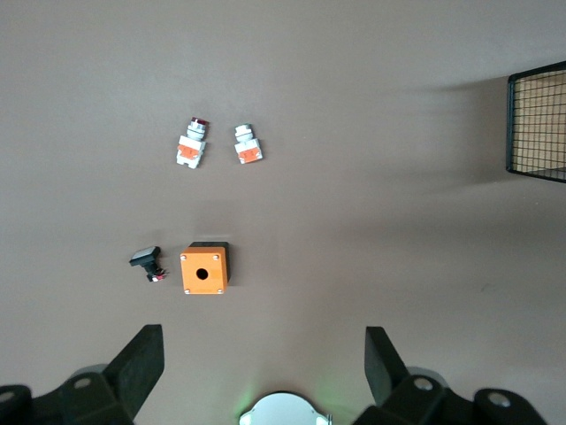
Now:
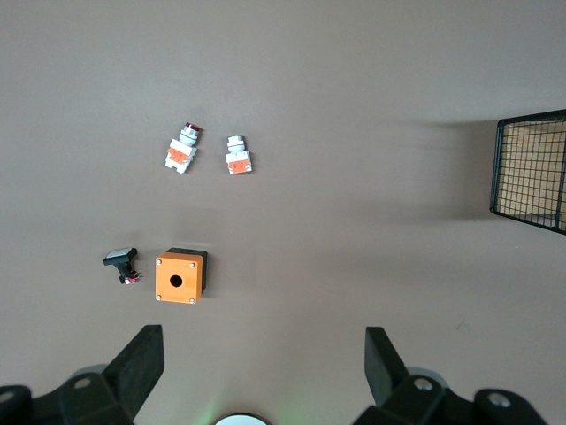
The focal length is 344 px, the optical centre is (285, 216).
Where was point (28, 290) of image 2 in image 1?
[64, 297]
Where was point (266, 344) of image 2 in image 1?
[296, 324]
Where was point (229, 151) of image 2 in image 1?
[238, 141]
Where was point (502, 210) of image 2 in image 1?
[519, 168]
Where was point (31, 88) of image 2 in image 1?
[37, 102]
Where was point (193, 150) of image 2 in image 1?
[202, 144]
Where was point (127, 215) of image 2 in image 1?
[147, 215]
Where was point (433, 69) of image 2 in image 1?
[436, 31]
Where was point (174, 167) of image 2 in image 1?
[186, 163]
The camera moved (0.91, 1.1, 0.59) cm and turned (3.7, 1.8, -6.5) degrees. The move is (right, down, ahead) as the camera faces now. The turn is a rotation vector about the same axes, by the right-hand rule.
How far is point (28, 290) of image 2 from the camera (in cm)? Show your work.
In image 1: (64, 297)
Lens distortion: small
With the camera's turn undone = (64, 297) rotated by (-3.7, -1.8, 6.5) degrees = (35, 295)
Disparity in x = 35 - 28 = 7 px, too small to triangulate
Depth ≈ 66.4 cm
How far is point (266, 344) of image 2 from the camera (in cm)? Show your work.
In image 1: (296, 324)
Lens distortion: small
With the camera's turn undone = (296, 324) rotated by (-3.7, -1.8, 6.5) degrees = (271, 349)
Disparity in x = 271 - 266 = 5 px, too small to triangulate
Depth ≈ 66.5 cm
